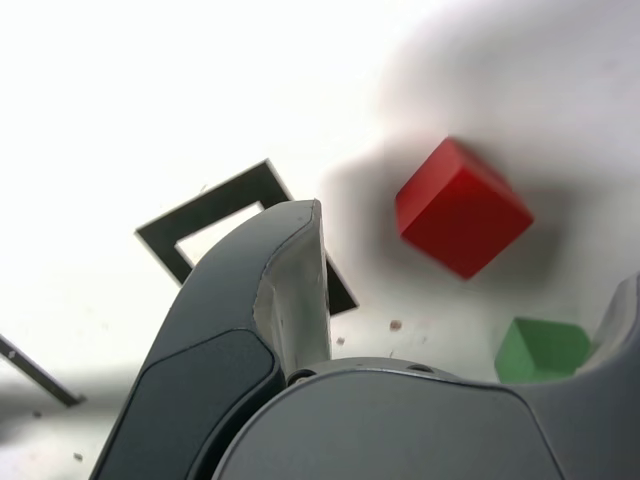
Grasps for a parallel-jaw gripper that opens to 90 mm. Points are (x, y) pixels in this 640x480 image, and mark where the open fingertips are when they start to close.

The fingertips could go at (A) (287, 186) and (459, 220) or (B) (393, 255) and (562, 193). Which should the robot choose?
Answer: B

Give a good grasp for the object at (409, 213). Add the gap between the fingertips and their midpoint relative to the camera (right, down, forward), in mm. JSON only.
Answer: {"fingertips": [[358, 194], [533, 225]], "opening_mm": 87, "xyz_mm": [63, -15, 191]}

